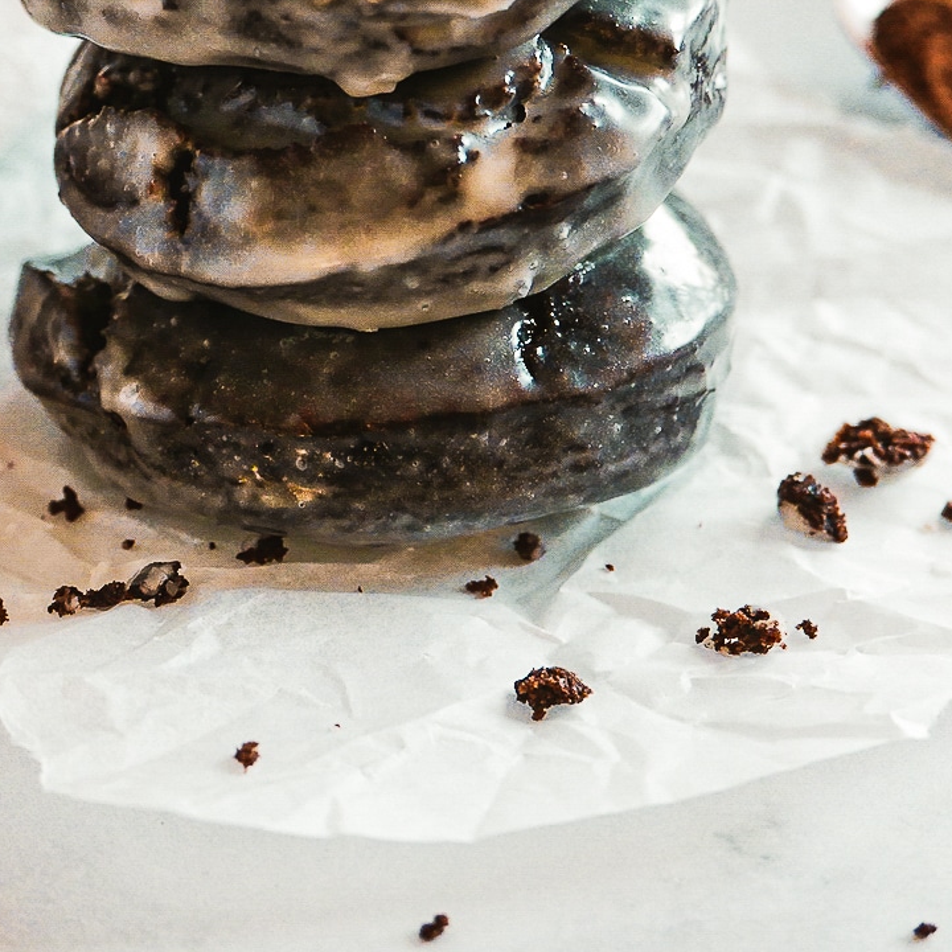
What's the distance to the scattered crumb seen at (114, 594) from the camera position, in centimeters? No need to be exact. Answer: Around 34 cm
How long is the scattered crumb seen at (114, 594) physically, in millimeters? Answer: Around 16 mm
